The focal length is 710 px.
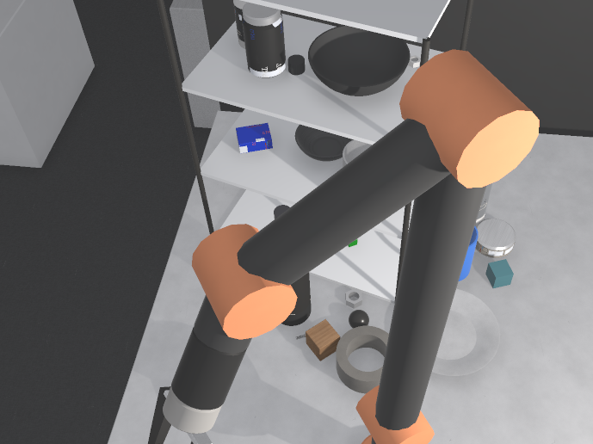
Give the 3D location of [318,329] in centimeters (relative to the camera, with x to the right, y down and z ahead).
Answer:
(4.0, 20.2, 132.4)

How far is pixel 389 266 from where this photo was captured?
4.777ft

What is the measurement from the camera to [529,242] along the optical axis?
1488 millimetres

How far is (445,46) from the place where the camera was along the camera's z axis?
160.9 centimetres

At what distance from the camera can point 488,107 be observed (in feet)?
1.826

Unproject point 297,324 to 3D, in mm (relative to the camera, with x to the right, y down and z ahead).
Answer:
(2, 201, 1386)

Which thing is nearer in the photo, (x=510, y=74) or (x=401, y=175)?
(x=401, y=175)

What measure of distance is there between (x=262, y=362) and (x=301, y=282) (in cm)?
17.9

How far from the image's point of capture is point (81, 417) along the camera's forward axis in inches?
78.44

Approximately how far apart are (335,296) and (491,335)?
31.3cm

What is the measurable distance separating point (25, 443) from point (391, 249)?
1.180 meters

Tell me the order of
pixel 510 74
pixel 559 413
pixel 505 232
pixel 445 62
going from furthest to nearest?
pixel 510 74 > pixel 505 232 > pixel 559 413 > pixel 445 62

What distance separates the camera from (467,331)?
135.4 cm

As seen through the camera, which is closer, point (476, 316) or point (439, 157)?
point (439, 157)

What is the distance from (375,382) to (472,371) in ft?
0.595

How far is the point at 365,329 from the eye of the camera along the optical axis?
4.327 ft

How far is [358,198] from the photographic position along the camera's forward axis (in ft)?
2.087
